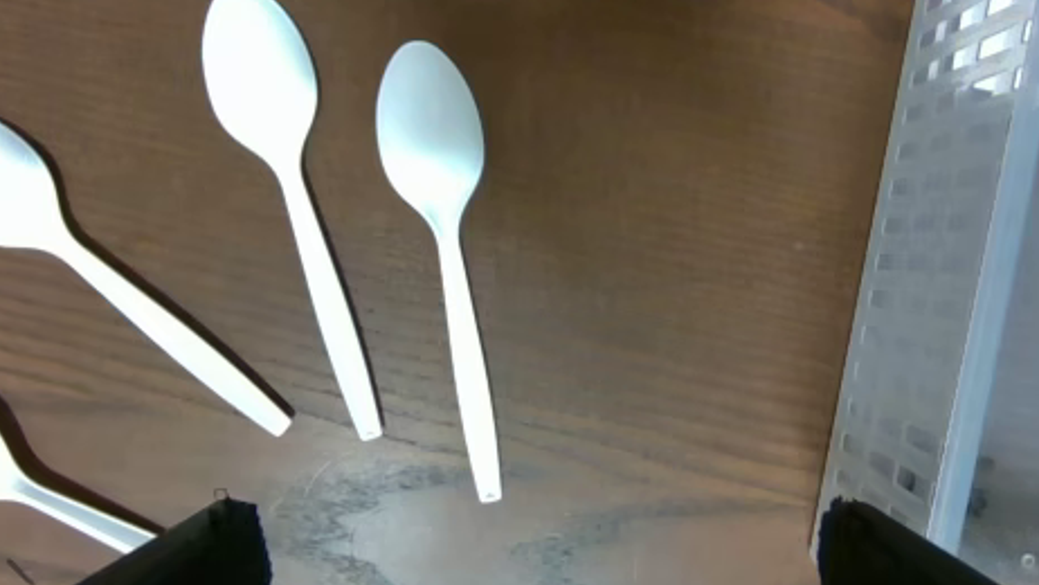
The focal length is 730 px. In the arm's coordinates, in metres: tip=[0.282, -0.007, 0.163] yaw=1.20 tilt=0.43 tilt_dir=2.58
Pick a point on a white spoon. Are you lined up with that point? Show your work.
White spoon: pixel (261, 79)
Spot straight below the gripper: (488, 358)
Error right in the image ~ -0.082 m
Error up in the image ~ 0.100 m
Image right, in the arm's axes = (cos(yaw), sin(yaw)) = (cos(1.20), sin(1.20)) = (0.362, 0.932)
Image up, in the arm's axes = (-sin(yaw), cos(yaw)) = (-0.932, 0.362)
Move = error right * image right + error up * image up = -0.082 * (0.362, 0.932) + 0.100 * (-0.932, 0.362) = (-0.123, -0.040) m
Target = tip + move = (0.282, -0.007) + (-0.123, -0.040) = (0.159, -0.047) m
Distance to move = sqrt((-0.123)**2 + (-0.040)**2) = 0.129 m
Lined up (within 0.02 m)? 0.129 >= 0.02, so no
